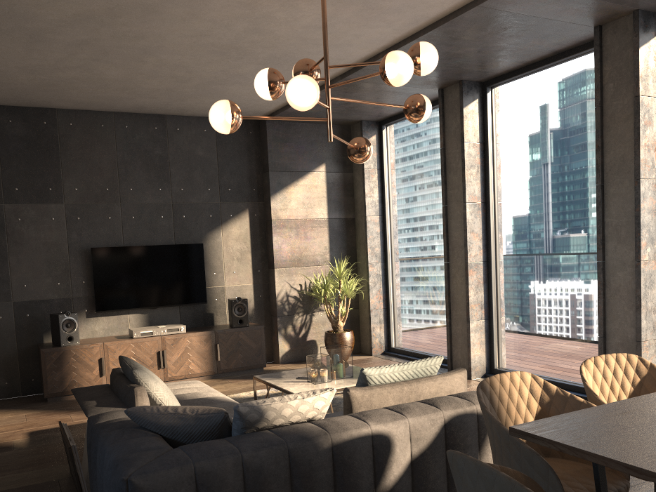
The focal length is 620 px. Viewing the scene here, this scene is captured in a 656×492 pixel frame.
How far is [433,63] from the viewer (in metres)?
3.72

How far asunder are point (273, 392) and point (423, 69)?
11.6 ft

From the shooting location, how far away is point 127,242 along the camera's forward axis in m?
7.08

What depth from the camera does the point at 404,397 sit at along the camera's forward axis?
3204 mm

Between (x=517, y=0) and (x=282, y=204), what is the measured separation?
13.4 ft

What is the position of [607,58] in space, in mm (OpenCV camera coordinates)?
(2125, -1419, 4870)

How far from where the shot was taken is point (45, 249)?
6.68 meters

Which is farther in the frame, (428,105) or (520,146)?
(520,146)

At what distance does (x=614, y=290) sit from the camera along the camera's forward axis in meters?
4.82

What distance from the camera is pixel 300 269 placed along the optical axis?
788 centimetres

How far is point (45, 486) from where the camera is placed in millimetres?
3789

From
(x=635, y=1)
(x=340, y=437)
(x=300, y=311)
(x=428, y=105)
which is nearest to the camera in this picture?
(x=340, y=437)

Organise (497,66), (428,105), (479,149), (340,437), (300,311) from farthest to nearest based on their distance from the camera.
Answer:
(300,311) > (479,149) > (497,66) > (428,105) > (340,437)

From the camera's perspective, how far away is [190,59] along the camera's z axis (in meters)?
5.38

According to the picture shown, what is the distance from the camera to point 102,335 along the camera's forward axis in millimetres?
6915

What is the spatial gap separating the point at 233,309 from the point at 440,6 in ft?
13.3

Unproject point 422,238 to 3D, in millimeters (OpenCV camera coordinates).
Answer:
(1125, -87, 7431)

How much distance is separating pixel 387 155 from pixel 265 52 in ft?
9.96

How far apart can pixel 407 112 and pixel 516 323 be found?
2849 mm

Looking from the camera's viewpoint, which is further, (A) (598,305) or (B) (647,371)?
(A) (598,305)

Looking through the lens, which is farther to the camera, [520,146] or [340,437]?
[520,146]

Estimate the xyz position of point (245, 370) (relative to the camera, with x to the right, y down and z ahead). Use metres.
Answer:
(-0.97, 1.46, 7.16)

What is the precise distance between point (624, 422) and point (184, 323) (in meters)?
5.96
